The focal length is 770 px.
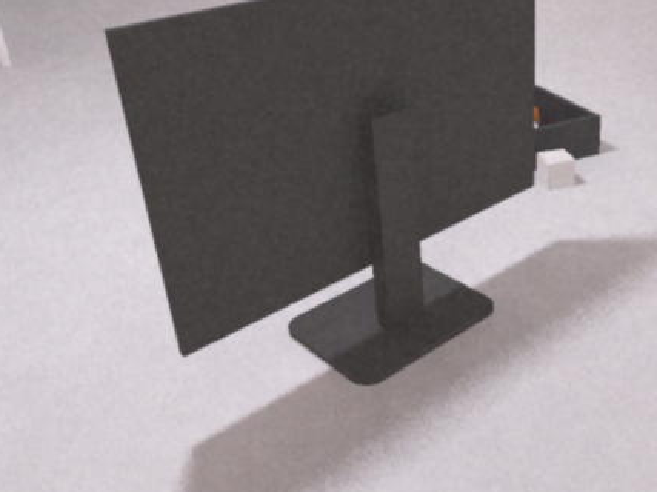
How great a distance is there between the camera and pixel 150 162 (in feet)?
2.31

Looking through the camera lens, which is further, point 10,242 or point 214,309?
point 10,242

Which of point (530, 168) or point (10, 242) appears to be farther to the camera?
point (10, 242)

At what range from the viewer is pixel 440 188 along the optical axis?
93.6 cm

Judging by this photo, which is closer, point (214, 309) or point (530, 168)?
point (214, 309)

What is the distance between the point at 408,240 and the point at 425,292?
0.411ft

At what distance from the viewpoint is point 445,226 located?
96.5 centimetres

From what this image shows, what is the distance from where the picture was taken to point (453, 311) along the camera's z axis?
95.2 cm

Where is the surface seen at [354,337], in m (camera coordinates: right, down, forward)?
(0.033, 0.108, 0.931)

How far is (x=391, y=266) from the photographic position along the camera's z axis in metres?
0.89

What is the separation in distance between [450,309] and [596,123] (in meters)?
0.56

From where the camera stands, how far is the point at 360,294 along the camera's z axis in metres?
1.01

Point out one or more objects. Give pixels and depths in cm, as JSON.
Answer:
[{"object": "monitor", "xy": [333, 151], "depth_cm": 81.9}, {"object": "cube", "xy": [556, 169], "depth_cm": 121.8}]

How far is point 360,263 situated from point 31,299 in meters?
0.49

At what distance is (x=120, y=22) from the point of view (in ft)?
8.80

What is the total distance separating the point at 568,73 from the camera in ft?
5.79

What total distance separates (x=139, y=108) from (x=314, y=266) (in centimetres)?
27.0

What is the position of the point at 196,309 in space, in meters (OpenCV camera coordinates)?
(-0.127, 0.062, 0.788)
